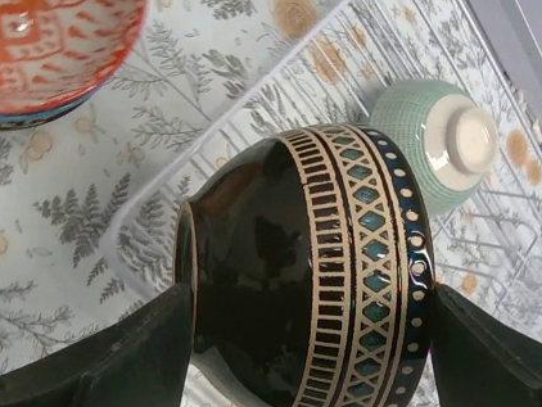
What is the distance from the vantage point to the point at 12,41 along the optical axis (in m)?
0.239

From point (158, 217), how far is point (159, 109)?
67 mm

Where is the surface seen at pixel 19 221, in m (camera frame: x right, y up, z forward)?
(-0.134, -0.010, 0.281)

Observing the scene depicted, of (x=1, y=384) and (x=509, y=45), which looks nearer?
(x=1, y=384)

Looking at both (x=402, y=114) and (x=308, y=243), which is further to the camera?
(x=402, y=114)

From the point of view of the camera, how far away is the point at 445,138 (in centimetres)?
35.1

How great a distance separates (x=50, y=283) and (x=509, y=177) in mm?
439

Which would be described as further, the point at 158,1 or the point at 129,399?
the point at 158,1

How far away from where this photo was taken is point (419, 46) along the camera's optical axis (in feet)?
1.465

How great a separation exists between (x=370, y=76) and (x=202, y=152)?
165 mm

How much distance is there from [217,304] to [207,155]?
0.208m

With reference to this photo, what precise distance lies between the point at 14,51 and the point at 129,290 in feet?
0.464

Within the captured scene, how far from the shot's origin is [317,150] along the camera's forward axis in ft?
0.482

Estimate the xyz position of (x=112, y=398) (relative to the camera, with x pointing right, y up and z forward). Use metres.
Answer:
(-0.028, -0.035, 0.091)

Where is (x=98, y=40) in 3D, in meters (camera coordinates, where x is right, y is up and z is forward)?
(-0.077, 0.073, 0.237)

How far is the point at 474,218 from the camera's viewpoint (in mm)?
477

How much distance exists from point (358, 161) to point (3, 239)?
21.5 centimetres

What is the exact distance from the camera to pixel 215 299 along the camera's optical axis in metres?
0.140

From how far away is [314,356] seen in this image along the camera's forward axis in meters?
0.129

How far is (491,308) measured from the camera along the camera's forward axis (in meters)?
0.485

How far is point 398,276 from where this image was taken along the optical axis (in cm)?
12.8

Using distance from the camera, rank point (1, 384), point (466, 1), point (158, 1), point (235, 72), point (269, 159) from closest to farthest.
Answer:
point (1, 384) < point (269, 159) < point (158, 1) < point (235, 72) < point (466, 1)

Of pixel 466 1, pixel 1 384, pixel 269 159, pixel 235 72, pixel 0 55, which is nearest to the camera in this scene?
pixel 1 384
